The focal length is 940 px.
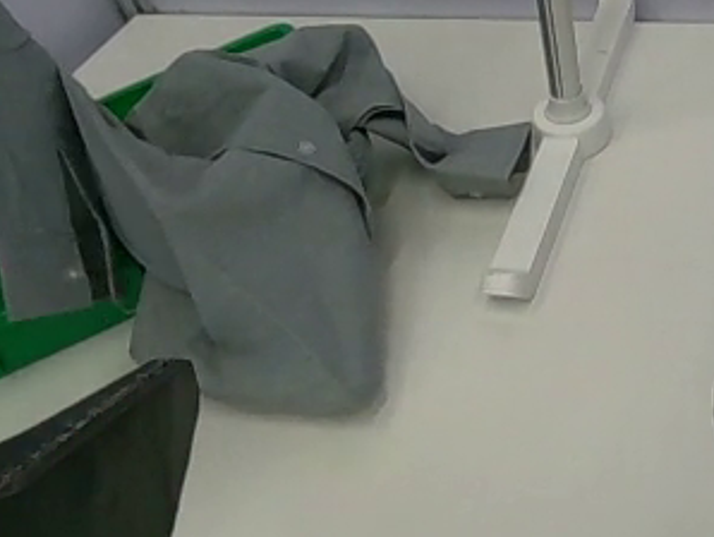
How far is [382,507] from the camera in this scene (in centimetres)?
54.1

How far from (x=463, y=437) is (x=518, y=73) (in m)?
0.377

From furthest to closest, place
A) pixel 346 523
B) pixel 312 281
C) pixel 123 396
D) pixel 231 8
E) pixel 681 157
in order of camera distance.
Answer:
1. pixel 231 8
2. pixel 681 157
3. pixel 312 281
4. pixel 346 523
5. pixel 123 396

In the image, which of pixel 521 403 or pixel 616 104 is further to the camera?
pixel 616 104

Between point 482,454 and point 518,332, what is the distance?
9.3cm

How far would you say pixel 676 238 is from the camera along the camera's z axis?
610 millimetres

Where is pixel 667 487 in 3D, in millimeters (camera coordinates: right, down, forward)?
(166, 117, 488)

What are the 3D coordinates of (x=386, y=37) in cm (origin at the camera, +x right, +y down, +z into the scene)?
(3.1, -22.6, 91.9)

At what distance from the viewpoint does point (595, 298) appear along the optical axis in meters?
0.597

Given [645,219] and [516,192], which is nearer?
[645,219]

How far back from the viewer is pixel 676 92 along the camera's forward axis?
72.2 cm

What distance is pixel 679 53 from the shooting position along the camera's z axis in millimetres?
755

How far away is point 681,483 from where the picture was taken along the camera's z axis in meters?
0.487

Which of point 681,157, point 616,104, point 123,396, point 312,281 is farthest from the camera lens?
point 616,104

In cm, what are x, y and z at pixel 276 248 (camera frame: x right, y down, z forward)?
(-4.9, -1.3, 60.0)

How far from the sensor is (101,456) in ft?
0.385

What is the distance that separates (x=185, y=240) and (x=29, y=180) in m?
0.099

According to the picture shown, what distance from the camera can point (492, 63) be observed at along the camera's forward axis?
831 mm

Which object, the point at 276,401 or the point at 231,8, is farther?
the point at 231,8

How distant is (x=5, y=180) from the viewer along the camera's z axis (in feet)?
1.906

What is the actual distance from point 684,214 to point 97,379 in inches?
16.93

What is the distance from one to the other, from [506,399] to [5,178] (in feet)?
1.071

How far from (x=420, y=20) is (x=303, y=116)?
32.3 centimetres
